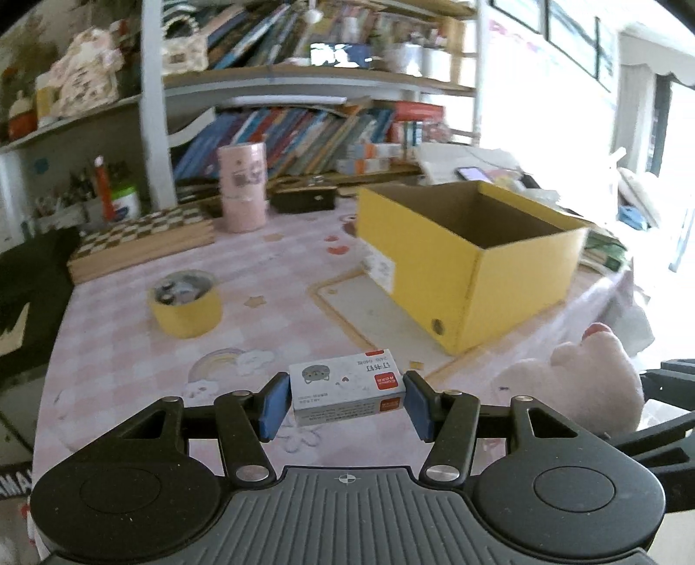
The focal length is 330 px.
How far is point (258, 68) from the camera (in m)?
0.561
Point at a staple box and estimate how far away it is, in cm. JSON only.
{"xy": [348, 387], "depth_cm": 13.8}
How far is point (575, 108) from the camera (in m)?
1.706
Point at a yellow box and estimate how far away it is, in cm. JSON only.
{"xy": [469, 257], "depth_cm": 26.7}
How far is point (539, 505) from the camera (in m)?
0.044
